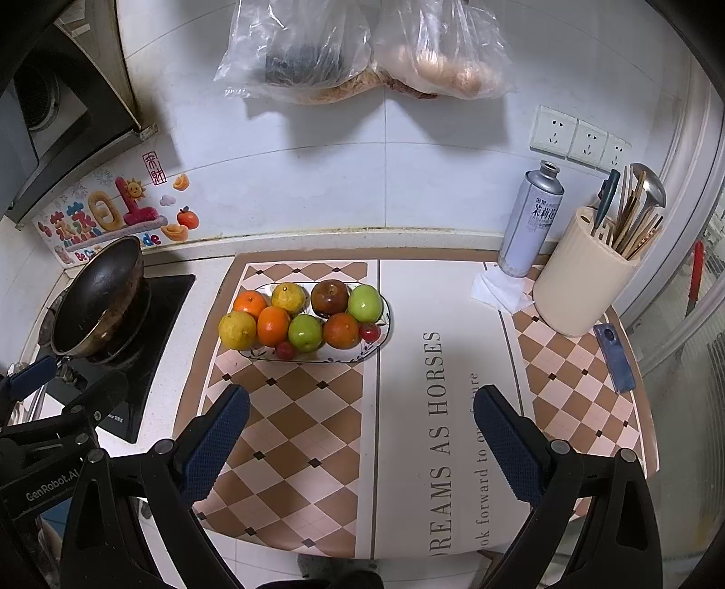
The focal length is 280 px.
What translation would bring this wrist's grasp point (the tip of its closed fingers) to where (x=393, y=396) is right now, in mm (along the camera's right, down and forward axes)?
(46, 94, 268)

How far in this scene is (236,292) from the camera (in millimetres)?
540

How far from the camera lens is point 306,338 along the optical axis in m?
0.407

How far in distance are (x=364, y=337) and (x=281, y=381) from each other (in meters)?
0.150

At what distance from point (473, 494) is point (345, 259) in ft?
1.597

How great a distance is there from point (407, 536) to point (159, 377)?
1.639ft

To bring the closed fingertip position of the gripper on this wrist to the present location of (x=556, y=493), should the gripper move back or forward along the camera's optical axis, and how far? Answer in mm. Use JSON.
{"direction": "back", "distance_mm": 85}

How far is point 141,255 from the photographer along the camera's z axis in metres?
0.424

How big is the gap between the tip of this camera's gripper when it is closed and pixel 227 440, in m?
0.067

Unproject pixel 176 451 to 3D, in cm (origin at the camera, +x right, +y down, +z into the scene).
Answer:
(-5.5, 4.3, 6.2)

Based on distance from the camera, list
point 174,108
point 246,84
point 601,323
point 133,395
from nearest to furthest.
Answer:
point 246,84 → point 174,108 → point 133,395 → point 601,323

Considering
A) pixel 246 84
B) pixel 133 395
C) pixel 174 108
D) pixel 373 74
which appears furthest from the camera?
pixel 133 395

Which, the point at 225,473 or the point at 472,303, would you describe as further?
the point at 472,303

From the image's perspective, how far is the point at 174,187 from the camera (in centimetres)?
46.2

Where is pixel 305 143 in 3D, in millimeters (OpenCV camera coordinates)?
(-95, -282, 414)

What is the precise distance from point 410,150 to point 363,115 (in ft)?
0.335

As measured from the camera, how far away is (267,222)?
555 millimetres

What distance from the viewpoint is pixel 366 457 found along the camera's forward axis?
13.55 inches

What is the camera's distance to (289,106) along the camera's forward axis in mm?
356

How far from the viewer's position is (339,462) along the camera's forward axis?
0.341 meters

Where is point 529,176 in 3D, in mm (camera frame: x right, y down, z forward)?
(296, -232, 386)

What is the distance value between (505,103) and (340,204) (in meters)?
0.367

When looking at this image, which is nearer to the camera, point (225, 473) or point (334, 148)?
point (225, 473)

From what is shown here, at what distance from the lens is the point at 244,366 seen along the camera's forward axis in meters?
0.437

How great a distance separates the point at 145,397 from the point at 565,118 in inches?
36.46

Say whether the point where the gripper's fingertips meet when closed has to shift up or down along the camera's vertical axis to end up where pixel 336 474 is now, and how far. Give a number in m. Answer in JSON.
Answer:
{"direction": "down", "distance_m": 0.189}

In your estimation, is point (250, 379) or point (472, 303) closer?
point (250, 379)
